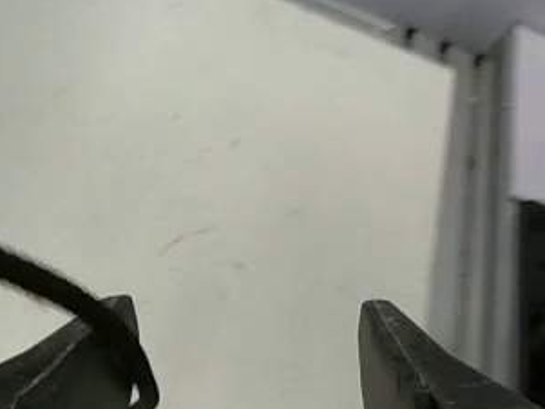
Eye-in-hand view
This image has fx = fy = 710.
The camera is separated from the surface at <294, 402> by 12 in.
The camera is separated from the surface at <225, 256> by 14 in.
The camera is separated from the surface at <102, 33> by 17 in.
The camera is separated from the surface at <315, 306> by 14 in.
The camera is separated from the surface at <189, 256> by 14 in.
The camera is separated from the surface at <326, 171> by 16 in.
